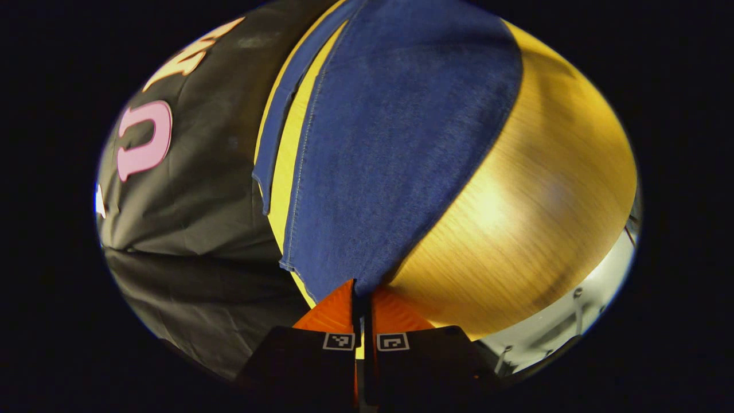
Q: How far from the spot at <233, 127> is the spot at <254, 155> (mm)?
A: Roughly 138 millimetres
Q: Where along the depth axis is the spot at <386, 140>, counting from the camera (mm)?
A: Roughly 101 millimetres
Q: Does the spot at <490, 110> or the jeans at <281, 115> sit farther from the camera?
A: The jeans at <281, 115>
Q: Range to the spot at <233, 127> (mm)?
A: Roughly 369 millimetres
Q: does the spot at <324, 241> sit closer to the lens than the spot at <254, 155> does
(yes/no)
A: Yes
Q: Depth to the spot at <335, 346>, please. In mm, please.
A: Roughly 52 millimetres
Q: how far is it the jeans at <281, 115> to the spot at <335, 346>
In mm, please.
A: Roughly 364 millimetres
